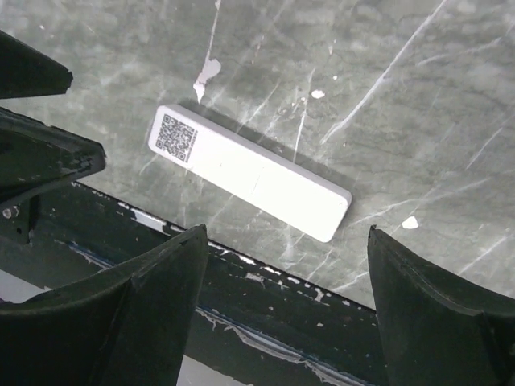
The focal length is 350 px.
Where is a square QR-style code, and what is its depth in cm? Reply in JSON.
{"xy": [178, 136], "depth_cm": 24.4}
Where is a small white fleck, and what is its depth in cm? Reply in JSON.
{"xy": [409, 224], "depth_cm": 23.6}
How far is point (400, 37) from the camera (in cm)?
21.0
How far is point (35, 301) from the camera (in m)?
0.071
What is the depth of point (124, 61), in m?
0.265
